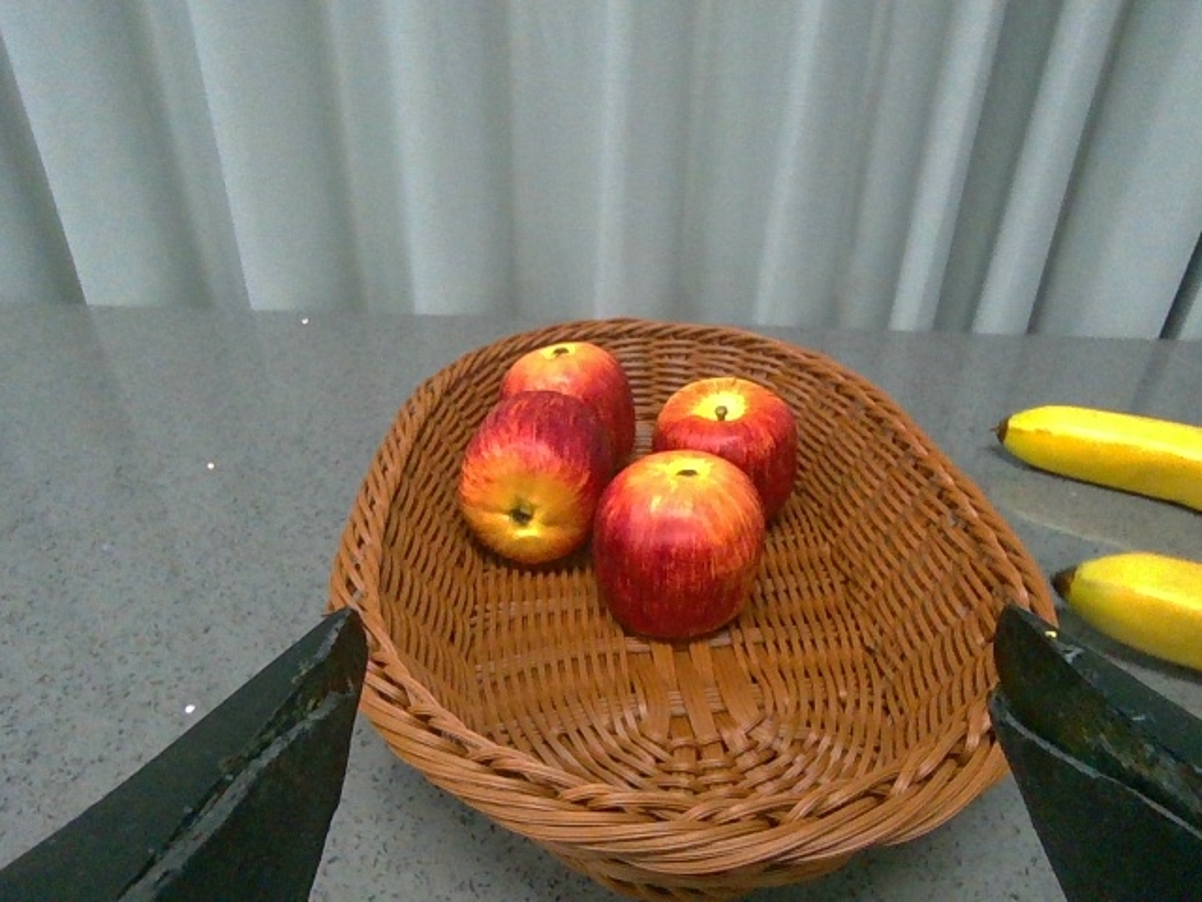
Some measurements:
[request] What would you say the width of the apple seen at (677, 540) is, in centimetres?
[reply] around 6.3 cm
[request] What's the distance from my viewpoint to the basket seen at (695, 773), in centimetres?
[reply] around 24.4 cm
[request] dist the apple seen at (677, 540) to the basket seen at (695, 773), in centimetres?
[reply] around 7.8 cm
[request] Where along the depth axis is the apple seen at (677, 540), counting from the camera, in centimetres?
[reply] around 27.0 cm
